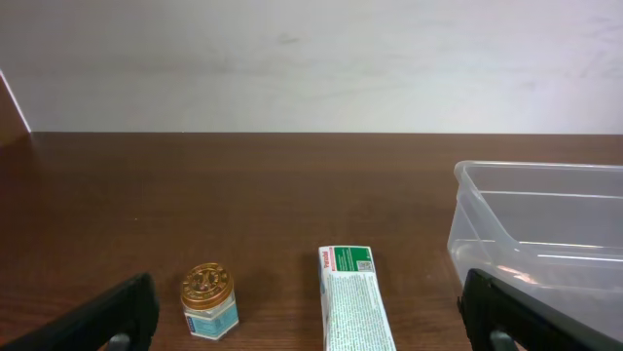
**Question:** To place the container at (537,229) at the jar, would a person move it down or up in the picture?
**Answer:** Down.

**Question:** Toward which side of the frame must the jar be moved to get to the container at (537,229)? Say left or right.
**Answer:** Right.

